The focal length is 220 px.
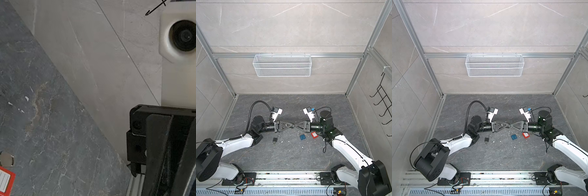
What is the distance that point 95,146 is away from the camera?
1.963 feet

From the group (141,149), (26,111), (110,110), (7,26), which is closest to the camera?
(141,149)

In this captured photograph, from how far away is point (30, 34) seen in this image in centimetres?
65.5

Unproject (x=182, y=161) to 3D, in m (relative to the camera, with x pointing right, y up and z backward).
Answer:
(0.049, -0.035, -0.120)

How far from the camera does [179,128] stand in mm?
153

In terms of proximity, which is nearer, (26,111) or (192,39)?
(192,39)

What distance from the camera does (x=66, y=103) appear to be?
60.4 cm

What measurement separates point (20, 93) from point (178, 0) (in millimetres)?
403

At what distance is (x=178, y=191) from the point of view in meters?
0.107

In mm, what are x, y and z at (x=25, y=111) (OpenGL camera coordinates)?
(-129, -27, -473)

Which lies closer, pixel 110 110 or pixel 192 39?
pixel 192 39

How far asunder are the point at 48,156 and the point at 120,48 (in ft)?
1.166

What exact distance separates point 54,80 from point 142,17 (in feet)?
0.922

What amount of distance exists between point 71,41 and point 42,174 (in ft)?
1.308

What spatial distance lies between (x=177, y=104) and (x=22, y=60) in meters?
0.458

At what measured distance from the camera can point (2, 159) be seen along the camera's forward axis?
0.372 meters

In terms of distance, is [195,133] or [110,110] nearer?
[195,133]

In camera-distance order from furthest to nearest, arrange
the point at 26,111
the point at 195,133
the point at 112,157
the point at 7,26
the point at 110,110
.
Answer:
the point at 110,110, the point at 112,157, the point at 7,26, the point at 26,111, the point at 195,133

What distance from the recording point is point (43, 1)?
0.697m

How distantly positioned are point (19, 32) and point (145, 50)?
0.316m

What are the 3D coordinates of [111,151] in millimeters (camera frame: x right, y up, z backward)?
(43, -148, -652)

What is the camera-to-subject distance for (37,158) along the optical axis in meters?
0.427

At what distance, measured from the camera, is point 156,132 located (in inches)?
5.72
